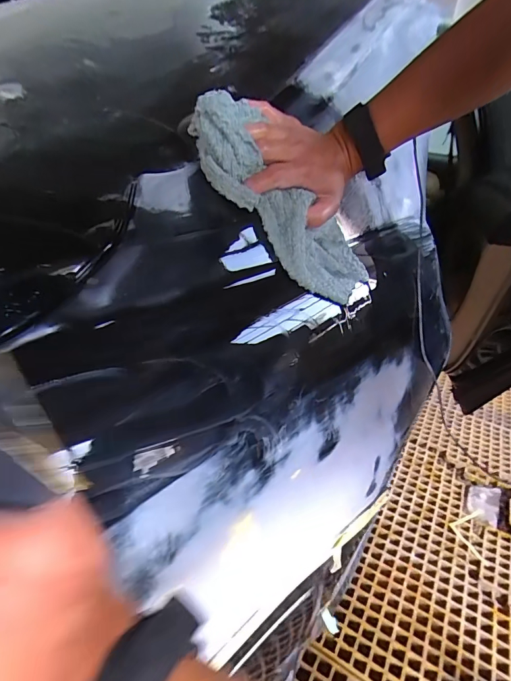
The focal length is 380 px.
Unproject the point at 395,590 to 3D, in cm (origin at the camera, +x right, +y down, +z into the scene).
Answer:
(12.6, 22.5, 34.5)

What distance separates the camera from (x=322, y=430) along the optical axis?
0.417 meters

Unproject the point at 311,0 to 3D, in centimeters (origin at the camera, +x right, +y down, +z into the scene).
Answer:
(9.2, -55.9, 63.1)

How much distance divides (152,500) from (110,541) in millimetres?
35

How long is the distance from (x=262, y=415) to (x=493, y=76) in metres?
0.382

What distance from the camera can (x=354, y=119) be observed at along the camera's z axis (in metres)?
0.402

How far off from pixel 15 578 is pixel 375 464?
1.503 feet

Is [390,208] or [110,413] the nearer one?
[110,413]

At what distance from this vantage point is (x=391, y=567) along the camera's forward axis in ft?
1.211

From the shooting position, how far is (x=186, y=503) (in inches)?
11.66

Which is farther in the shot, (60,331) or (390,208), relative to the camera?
(390,208)

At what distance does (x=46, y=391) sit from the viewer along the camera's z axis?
0.241 metres

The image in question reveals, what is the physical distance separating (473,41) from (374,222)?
21.8 cm

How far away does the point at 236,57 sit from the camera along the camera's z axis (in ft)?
1.559

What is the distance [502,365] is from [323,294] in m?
0.808

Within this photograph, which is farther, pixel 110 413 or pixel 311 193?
pixel 311 193

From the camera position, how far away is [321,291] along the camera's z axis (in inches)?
16.32

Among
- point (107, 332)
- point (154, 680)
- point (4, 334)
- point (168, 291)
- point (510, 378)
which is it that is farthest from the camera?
point (510, 378)

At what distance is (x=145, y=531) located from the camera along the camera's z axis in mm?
273

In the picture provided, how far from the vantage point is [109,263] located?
0.285 m

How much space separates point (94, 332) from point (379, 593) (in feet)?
1.077

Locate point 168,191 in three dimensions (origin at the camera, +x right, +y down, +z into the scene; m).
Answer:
(-0.079, -0.135, 0.346)

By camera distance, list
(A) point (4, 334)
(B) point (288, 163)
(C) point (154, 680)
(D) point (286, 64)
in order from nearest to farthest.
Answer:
1. (C) point (154, 680)
2. (A) point (4, 334)
3. (B) point (288, 163)
4. (D) point (286, 64)
